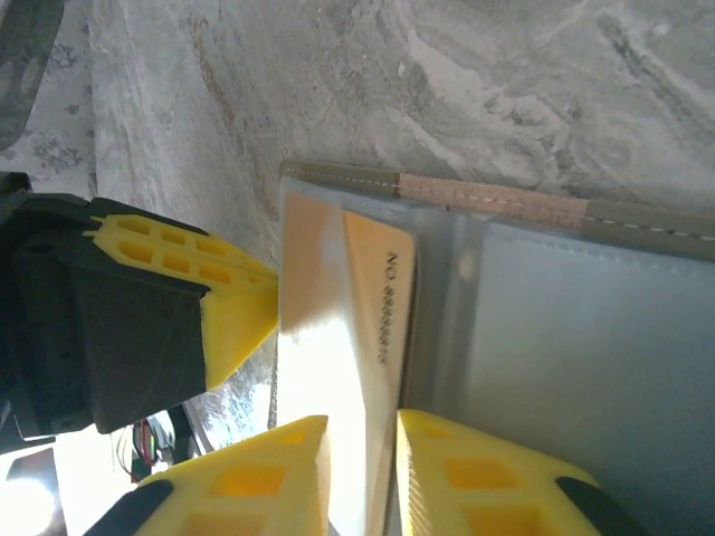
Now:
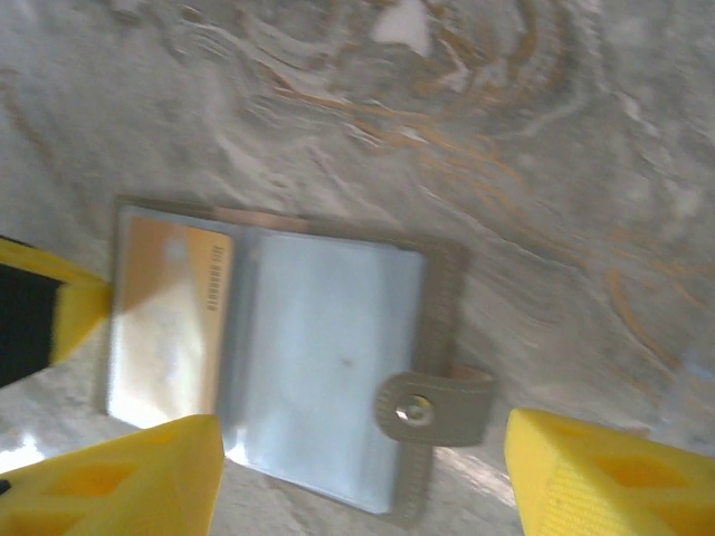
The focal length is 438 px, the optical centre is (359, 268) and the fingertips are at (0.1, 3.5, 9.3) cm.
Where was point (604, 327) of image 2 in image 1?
out of view
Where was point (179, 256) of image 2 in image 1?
[339, 263]
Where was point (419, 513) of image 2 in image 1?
out of view
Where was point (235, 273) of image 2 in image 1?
[414, 303]
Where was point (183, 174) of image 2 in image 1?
[360, 120]
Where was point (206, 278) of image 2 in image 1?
[375, 308]
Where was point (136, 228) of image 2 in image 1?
[290, 211]
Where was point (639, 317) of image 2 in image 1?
out of view
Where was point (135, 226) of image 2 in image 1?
[289, 208]
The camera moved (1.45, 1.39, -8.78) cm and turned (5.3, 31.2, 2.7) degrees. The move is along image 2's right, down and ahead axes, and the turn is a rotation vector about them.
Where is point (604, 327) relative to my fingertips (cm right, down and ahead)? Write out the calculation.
Same point in image 1: out of view, so can't triangulate
Depth ≈ 13.3 cm
Right of the camera ≈ 7.6 cm
Down from the camera ≈ 1.8 cm
From the fingertips = (right, down, depth) - fingertips = (7.6, 1.8, 13.3) - (0.1, 3.5, 9.3) = (7.5, -1.7, 4.0) cm
Between the fingers? no
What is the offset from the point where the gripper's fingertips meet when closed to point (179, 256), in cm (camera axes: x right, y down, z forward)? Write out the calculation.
Same point in image 1: (339, 263)
Lens distortion: small
Without the rotation = (339, 263) rotated by (-5.3, -31.2, -2.7) degrees = (66, 316)
Shift in x = 66 - 179 = -113 px
Pixels from centre = 66 - 359 = -293 px
Depth = (focal length * move right - pixels from centre * move ahead) / shift = (438 * 1.45 - (-293) * (-8.78)) / (-113) = (635.1 - 2572.54) / (-113) = -1937.44 / (-113) = 17.1 cm
Right of the camera = (x - centre x) * depth / focal length = (179 - 359) * 17.1 / 438 = -7.0 cm
Down from the camera = (y - centre y) * depth / focal length = (256 - 268) * 17.1 / 438 = -0.5 cm
From the fingertips = (right, down, depth) - fingertips = (-7.0, -0.5, 17.1) - (0.1, 3.5, 9.3) = (-7.1, -4.0, 7.8) cm
Between the fingers? no
